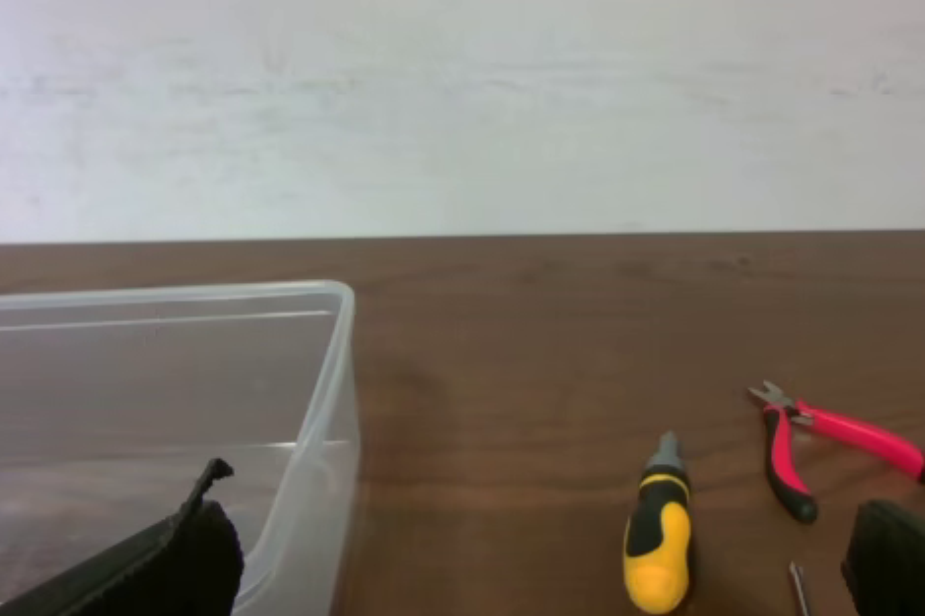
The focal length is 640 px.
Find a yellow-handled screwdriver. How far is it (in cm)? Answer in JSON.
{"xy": [658, 526], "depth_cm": 27.3}
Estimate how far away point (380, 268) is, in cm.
55.8
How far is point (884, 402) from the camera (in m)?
0.39
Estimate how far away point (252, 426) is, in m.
0.34
